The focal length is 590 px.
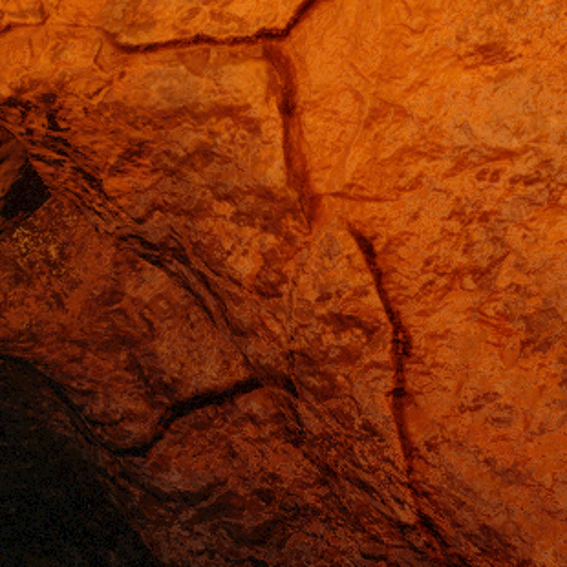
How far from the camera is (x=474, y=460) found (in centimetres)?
184

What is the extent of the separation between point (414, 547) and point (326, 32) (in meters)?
1.80

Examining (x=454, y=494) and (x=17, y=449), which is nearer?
(x=454, y=494)

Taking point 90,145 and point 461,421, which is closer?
point 461,421

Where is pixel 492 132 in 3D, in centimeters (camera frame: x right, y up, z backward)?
(61, 44, -162)

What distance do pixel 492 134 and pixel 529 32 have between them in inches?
11.4

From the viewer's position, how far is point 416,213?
178 centimetres

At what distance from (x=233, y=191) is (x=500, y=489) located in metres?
1.30

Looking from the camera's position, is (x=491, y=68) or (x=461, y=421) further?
(x=461, y=421)

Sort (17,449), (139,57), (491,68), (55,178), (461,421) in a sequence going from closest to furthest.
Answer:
(491,68) → (461,421) → (139,57) → (55,178) → (17,449)

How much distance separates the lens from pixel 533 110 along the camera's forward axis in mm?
1556

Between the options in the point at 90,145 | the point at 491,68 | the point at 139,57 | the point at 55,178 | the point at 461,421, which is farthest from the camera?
the point at 55,178

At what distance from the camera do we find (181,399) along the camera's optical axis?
2.69 m

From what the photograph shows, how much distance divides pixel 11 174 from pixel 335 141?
56.9 inches

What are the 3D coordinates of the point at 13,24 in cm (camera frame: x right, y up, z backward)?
(-91, 88, -197)

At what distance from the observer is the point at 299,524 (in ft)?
8.37

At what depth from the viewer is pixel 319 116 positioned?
1.81 m

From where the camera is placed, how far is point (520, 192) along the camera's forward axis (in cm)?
163

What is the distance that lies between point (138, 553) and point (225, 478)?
1160 millimetres

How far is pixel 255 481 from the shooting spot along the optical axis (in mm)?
2589

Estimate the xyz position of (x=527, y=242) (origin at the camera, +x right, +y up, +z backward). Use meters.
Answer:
(0.72, 0.12, -1.66)

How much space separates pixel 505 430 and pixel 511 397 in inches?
4.0

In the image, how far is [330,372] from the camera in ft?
6.92
